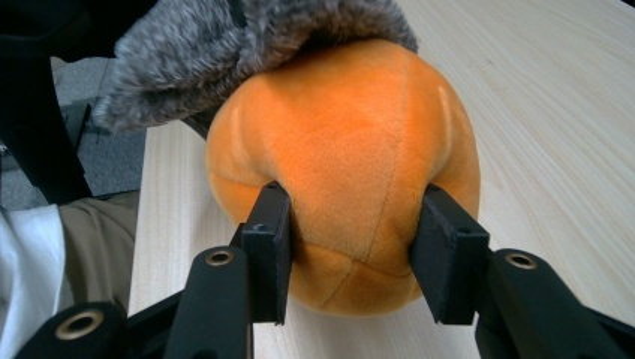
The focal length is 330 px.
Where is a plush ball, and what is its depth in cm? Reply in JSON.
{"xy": [345, 126], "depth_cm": 8.5}
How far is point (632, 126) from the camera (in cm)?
28.3
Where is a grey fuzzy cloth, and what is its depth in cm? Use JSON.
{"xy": [201, 44], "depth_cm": 12.8}
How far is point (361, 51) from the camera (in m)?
0.096
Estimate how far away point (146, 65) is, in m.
0.127
